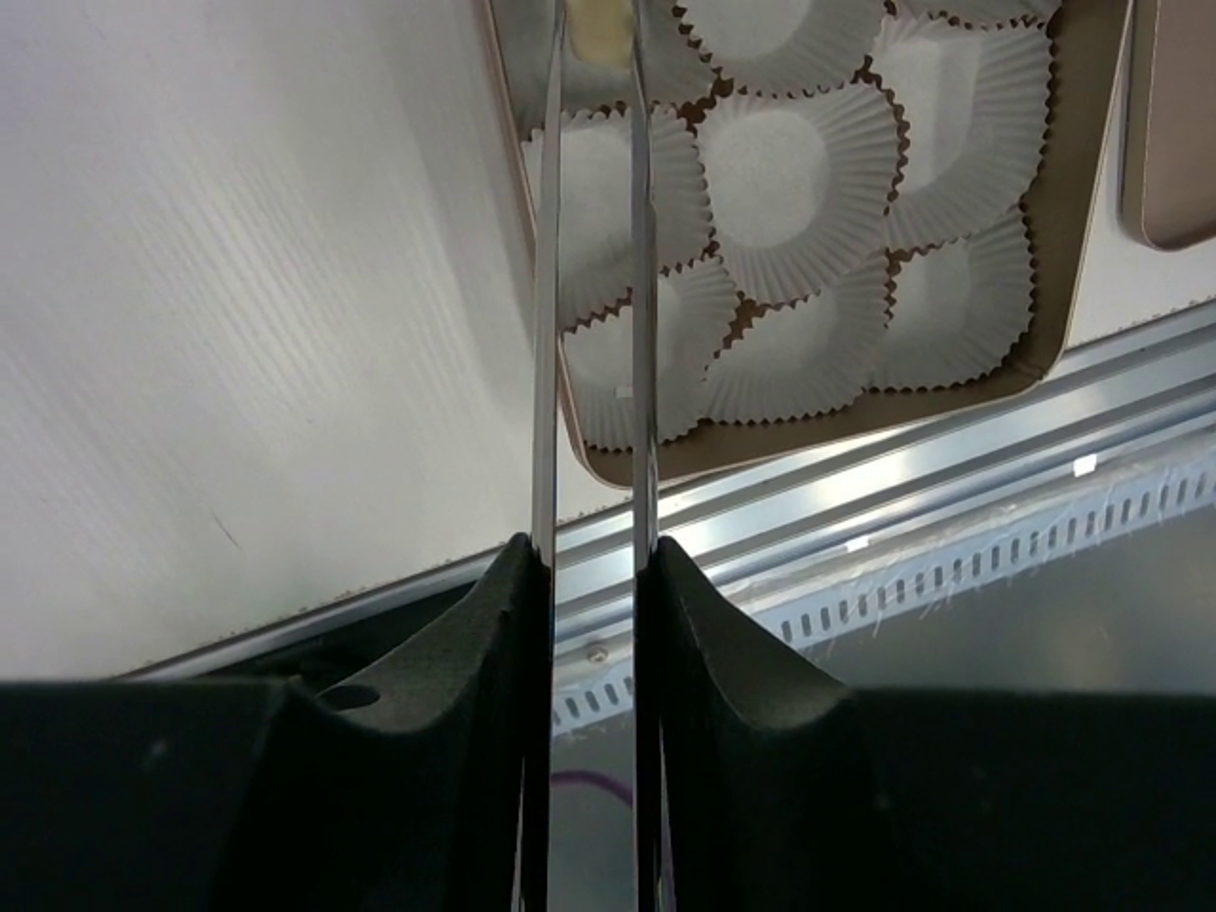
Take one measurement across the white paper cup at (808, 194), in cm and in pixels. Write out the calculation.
True size ≈ 6.3 cm
Edges: (711, 203), (892, 187)
Size in the image = √((892 − 711)² + (203 − 187)²) = 182 px
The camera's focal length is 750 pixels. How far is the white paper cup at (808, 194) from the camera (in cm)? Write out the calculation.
Distance from the camera = focal length × true size ÷ size in the image = 750 × 6.3 ÷ 182 = 26.0 cm
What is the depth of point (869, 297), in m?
0.278
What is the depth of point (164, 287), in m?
0.256
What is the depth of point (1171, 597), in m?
0.451
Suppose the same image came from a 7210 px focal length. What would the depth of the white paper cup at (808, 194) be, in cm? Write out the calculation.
Distance from the camera = focal length × true size ÷ size in the image = 7210 × 6.3 ÷ 182 = 249.6 cm
